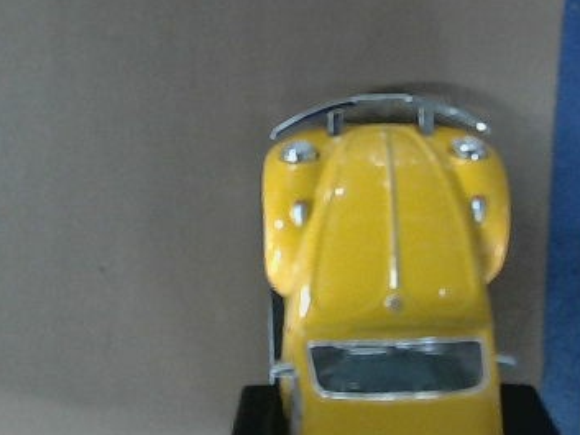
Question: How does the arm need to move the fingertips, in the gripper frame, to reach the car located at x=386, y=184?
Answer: left: 0.3 cm / up: 5.4 cm / back: 1.6 cm

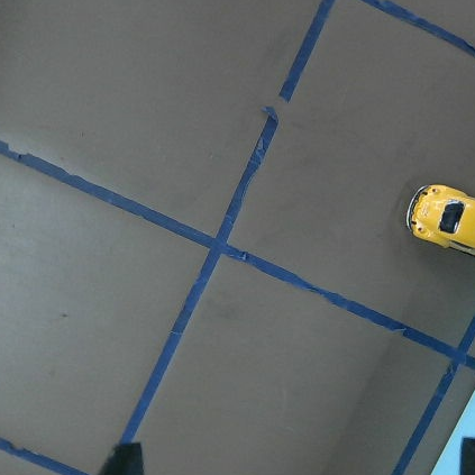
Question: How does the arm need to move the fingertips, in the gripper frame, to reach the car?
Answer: right: 14.1 cm / up: 7.1 cm / forward: 26.4 cm

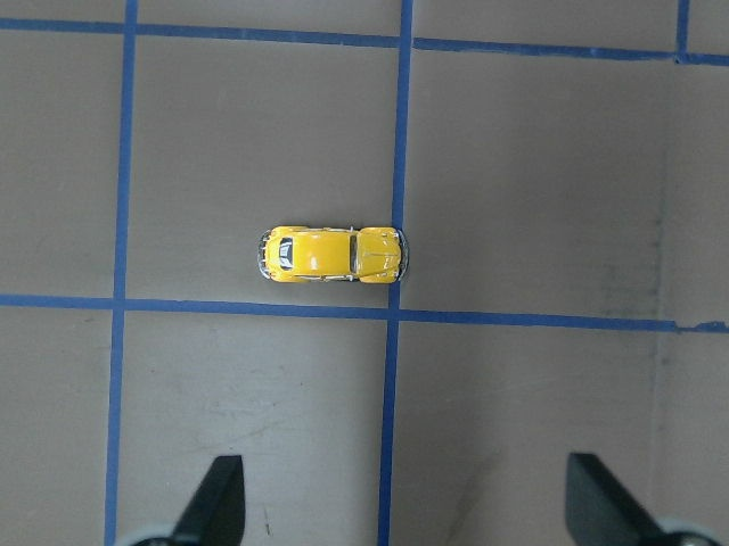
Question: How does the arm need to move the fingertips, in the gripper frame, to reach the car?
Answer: left: 7.2 cm / up: 4.7 cm / forward: 27.3 cm

